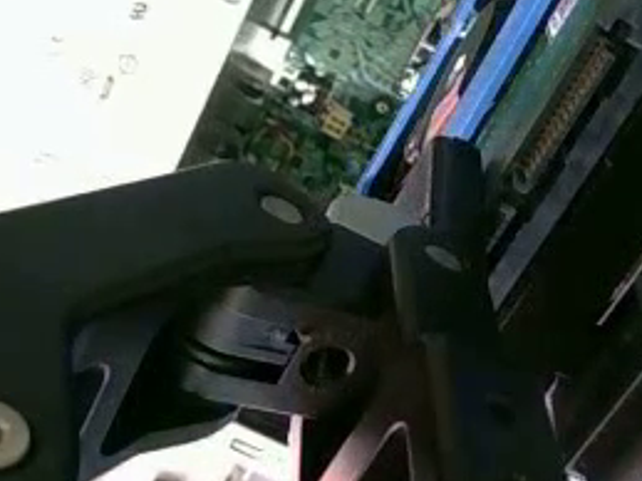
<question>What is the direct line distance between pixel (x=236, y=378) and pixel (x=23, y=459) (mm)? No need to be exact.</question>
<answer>About 39 millimeters.</answer>
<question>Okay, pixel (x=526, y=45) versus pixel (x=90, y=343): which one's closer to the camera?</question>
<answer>It looks like pixel (x=90, y=343) is nearer.</answer>
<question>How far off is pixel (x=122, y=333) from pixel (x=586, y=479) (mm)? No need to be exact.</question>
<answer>My estimate is 67 millimeters.</answer>
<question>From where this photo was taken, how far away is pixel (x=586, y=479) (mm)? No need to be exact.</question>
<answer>Close to 127 millimeters.</answer>
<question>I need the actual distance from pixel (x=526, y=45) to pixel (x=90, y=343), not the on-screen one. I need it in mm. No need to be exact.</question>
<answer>That's roughly 85 millimeters.</answer>
